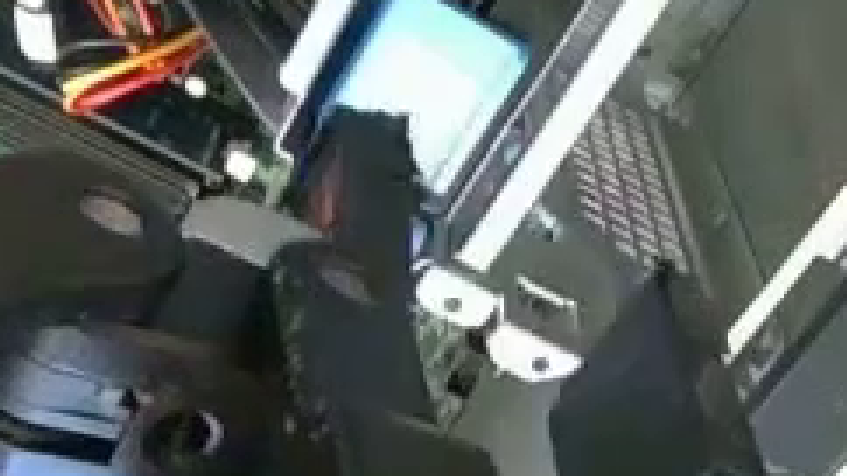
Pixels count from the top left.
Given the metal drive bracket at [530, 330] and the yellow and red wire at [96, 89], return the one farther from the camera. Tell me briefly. Farther: the yellow and red wire
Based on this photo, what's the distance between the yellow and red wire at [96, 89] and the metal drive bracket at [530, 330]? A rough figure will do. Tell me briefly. About 12 cm.
